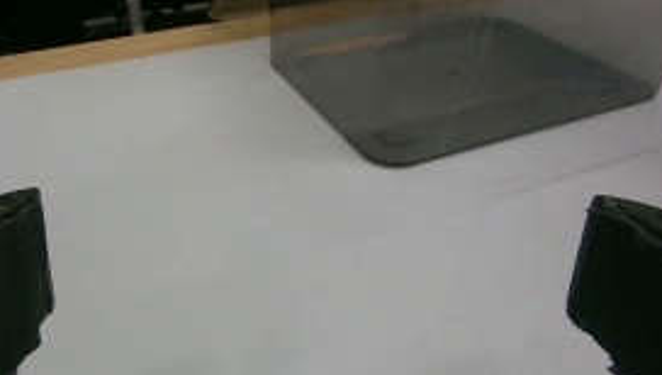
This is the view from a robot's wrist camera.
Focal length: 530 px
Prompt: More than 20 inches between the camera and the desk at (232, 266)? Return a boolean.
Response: False

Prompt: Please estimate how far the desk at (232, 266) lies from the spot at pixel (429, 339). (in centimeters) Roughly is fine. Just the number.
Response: 9

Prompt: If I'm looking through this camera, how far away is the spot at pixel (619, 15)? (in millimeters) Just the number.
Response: 313

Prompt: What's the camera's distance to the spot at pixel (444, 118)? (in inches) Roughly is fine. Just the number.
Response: 12

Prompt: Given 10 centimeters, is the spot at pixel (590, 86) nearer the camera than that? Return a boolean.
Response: False

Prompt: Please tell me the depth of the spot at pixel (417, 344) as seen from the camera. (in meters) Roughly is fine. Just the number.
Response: 0.21

